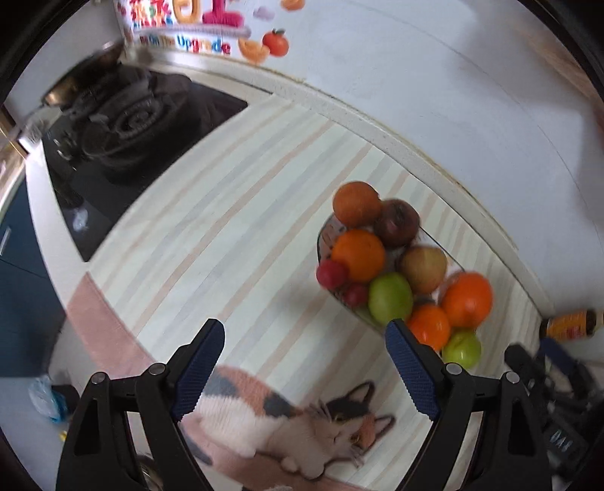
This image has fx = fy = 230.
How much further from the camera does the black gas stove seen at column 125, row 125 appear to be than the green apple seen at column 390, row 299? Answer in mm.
~66 millimeters
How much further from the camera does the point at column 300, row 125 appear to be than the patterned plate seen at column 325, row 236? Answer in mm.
~83 millimeters
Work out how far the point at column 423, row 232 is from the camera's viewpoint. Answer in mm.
~299 millimeters
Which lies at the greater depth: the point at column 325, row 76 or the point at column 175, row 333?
the point at column 325, row 76
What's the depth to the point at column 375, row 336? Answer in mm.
~276 millimeters
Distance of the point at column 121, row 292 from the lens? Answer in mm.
~245 millimeters
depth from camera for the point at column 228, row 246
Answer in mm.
~284 millimeters
